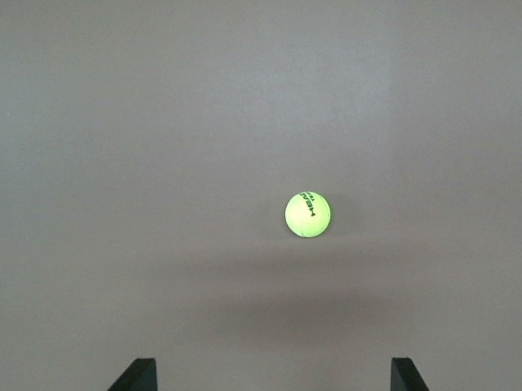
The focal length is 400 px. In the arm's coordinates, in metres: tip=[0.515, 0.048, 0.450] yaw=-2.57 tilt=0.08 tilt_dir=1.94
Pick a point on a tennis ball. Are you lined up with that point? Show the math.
Tennis ball: at (308, 208)
Where the gripper would land: (298, 211)
Error right in the image ~ 0.014 m
Error up in the image ~ 0.004 m
Image right, in the arm's axes = (cos(yaw), sin(yaw)) = (cos(-2.57), sin(-2.57)) = (-0.841, -0.541)
Image up, in the arm's axes = (-sin(yaw), cos(yaw)) = (0.541, -0.841)
Move = error right * image right + error up * image up = 0.014 * (-0.841, -0.541) + 0.004 * (0.541, -0.841) = (-0.010, -0.011) m
Goal = tip + move = (0.515, 0.048) + (-0.010, -0.011) = (0.505, 0.037) m
Distance to move = sqrt((-0.010)**2 + (-0.011)**2) = 0.015 m
Lined up (within 0.02 m)? 0.015 < 0.02, so yes
